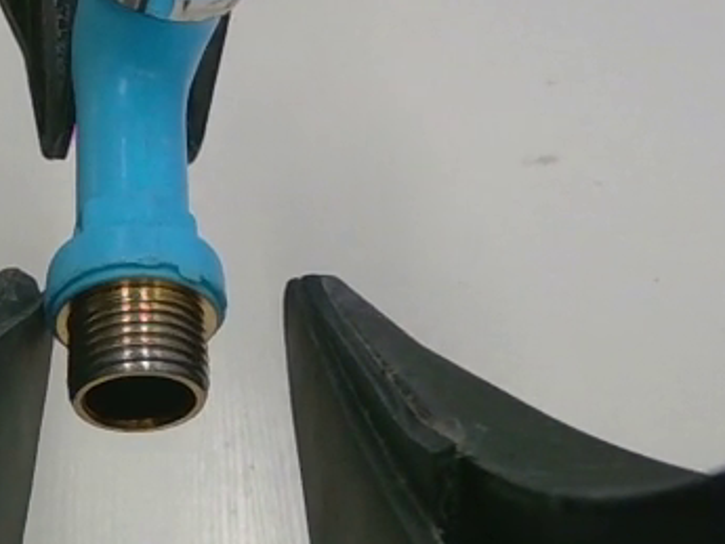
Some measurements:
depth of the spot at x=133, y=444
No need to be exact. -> 48 centimeters
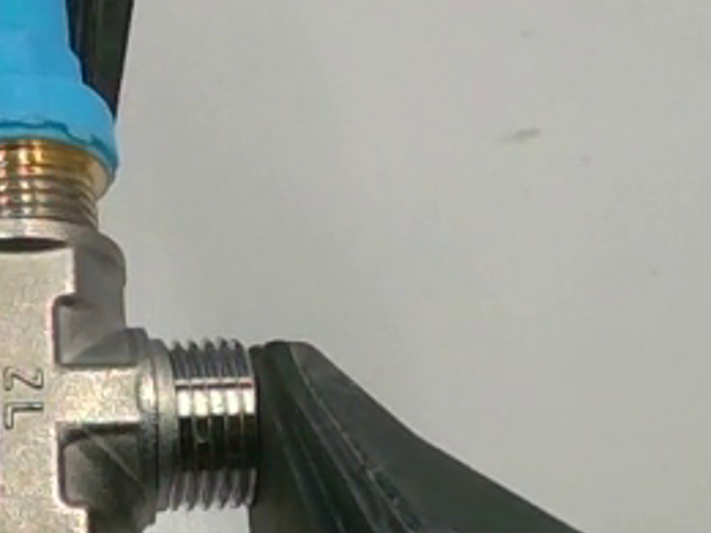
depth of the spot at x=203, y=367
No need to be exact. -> 13 centimeters
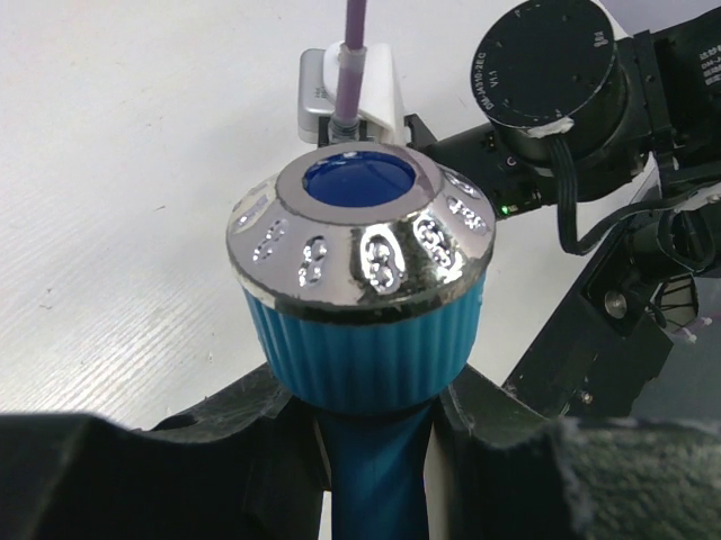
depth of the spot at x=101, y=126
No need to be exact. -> 38 centimeters
